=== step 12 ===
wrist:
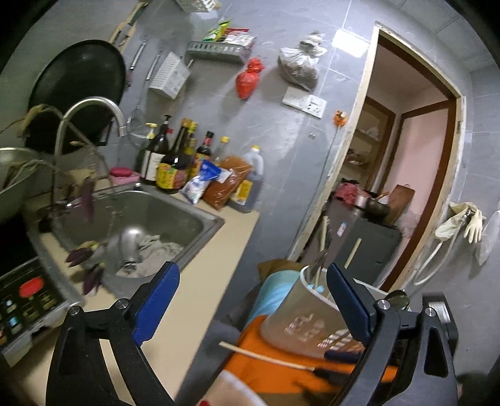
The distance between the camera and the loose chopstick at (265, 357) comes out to 211 mm.
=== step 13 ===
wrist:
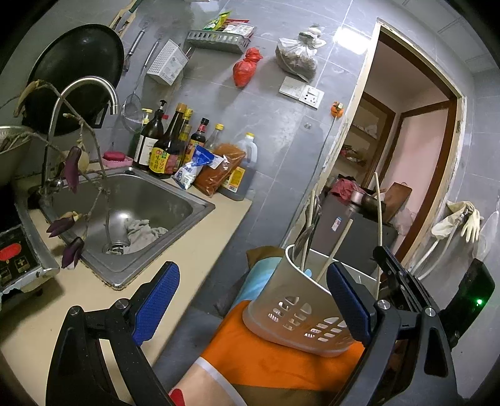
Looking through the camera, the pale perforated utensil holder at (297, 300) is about 189 mm away.
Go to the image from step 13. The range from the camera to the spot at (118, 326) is 54 mm.
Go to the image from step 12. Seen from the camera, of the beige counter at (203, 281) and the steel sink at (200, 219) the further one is the steel sink.
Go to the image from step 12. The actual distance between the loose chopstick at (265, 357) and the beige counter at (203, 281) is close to 171 mm.
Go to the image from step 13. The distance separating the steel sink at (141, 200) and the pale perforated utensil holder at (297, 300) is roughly 572 mm.
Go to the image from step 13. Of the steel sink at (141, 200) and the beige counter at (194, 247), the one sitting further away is the steel sink.
